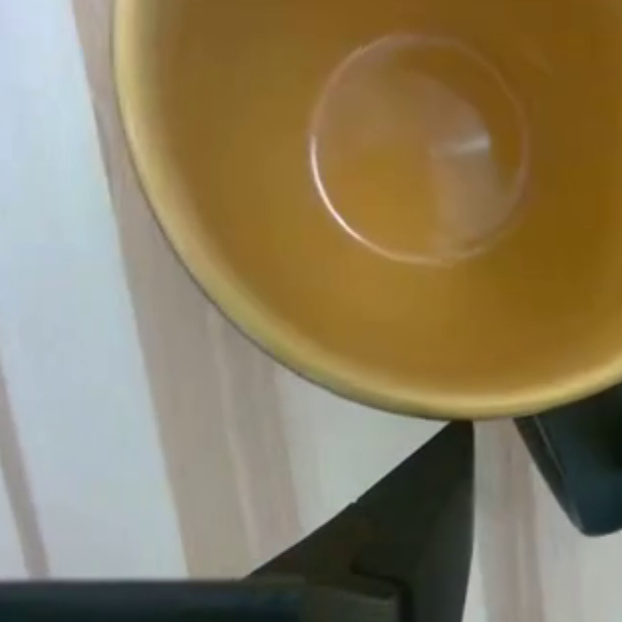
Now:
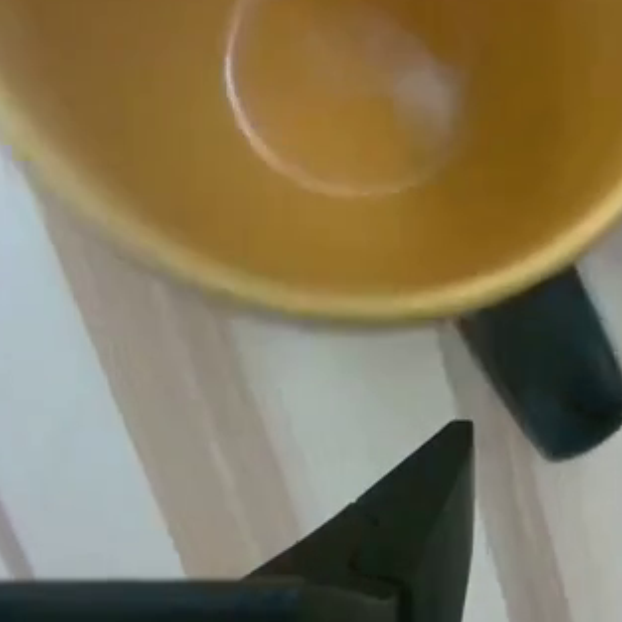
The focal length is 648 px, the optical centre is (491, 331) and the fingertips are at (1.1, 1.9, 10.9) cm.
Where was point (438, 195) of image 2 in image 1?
[483, 272]
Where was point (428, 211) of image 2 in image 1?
[472, 286]
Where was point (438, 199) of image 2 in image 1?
[483, 276]
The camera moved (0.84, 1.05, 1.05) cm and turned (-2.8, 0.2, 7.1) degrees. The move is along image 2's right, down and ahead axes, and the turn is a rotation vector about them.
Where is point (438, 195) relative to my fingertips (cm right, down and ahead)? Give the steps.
Same point in image 1: (483, 272)
Lens distortion: small
With the camera's turn undone = (483, 272) rotated by (2.8, -0.2, -7.1) degrees = (471, 242)
Parallax in y = 242 - 195 = 47 px
Pixels from centre = 242 - 331 = -89 px
Depth = (focal length * move down - pixels from centre * move ahead) / parallax = (648 * 1.05 - (-89) * 1.05) / 47 = (680.4 - (-93.45)) / 47 = 773.85 / 47 = 16.5 cm
Right of the camera = (x - centre x) * depth / focal length = (438 - 491) * 16.5 / 648 = -1.3 cm
Down from the camera = (y - centre y) * depth / focal length = (195 - 331) * 16.5 / 648 = -3.5 cm
From the fingertips = (right, down, depth) - fingertips = (-1.3, -3.5, 16.5) - (1.1, 1.9, 10.9) = (-2.4, -5.4, 5.6) cm
Between the fingers? no
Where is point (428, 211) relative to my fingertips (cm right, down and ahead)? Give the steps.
Same point in image 1: (472, 286)
Lens distortion: small
With the camera's turn undone = (472, 286) rotated by (2.8, -0.2, -7.1) degrees = (462, 257)
Parallax in y = 257 - 211 = 46 px
Pixels from centre = 257 - 331 = -74 px
Depth = (focal length * move down - pixels from centre * move ahead) / parallax = (648 * 1.05 - (-74) * 1.05) / 46 = (680.4 - (-77.7)) / 46 = 758.1 / 46 = 16.5 cm
Right of the camera = (x - centre x) * depth / focal length = (428 - 491) * 16.5 / 648 = -1.6 cm
Down from the camera = (y - centre y) * depth / focal length = (211 - 331) * 16.5 / 648 = -3.1 cm
From the fingertips = (right, down, depth) - fingertips = (-1.6, -3.1, 16.5) - (1.1, 1.9, 10.9) = (-2.7, -5.0, 5.6) cm
Between the fingers? no
